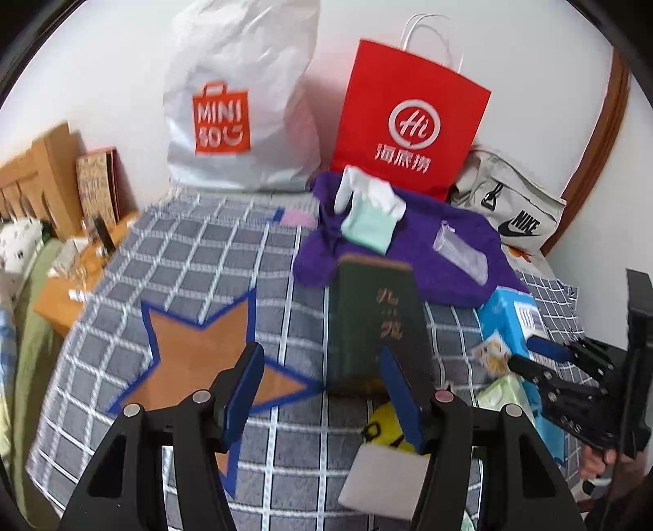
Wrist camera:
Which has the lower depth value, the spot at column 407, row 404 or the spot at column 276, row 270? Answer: The spot at column 407, row 404.
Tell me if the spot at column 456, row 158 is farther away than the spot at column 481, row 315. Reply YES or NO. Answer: YES.
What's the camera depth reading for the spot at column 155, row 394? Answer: Approx. 0.169 m.
